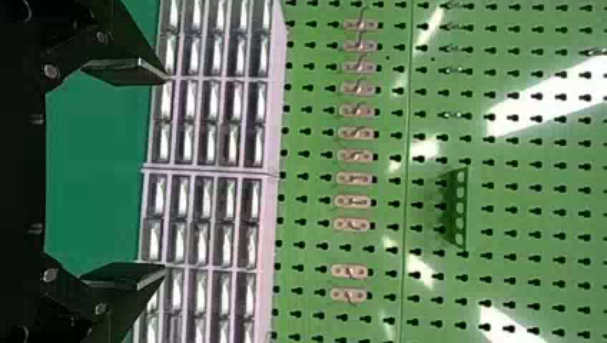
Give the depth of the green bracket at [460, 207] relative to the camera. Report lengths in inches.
Close to 25.4 in.
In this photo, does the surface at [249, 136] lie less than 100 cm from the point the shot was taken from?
Yes
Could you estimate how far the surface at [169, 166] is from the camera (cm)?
It's 54.5 cm away.
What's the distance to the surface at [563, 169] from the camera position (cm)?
About 65.8 cm from the camera.
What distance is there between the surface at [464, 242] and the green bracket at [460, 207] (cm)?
roughly 8.6 cm
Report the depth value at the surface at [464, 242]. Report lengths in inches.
About 23.0 in.
